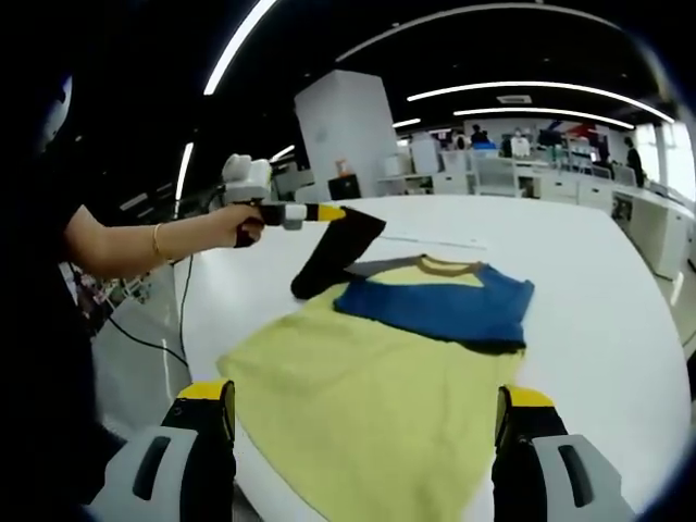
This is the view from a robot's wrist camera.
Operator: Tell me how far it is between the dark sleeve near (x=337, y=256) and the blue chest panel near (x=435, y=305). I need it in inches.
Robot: 7.7
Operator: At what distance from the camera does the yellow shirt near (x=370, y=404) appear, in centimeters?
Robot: 21.1
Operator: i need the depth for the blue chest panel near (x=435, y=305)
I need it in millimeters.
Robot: 320
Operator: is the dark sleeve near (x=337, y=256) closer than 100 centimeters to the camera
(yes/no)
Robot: Yes
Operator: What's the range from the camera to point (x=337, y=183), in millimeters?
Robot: 2814
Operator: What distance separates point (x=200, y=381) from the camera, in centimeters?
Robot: 27.7
